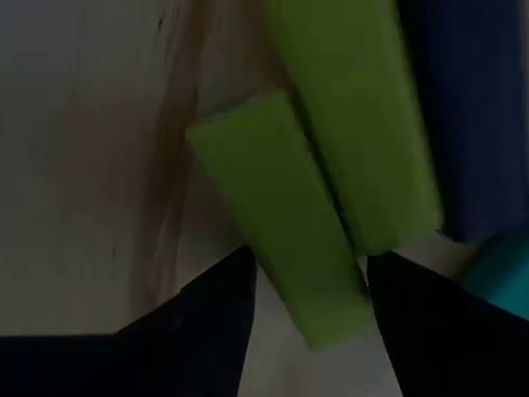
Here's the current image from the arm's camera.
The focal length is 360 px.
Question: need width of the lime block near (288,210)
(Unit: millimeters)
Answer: Looks like 24 mm.

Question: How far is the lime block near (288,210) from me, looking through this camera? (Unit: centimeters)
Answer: The camera is 8.7 cm from the lime block near (288,210).

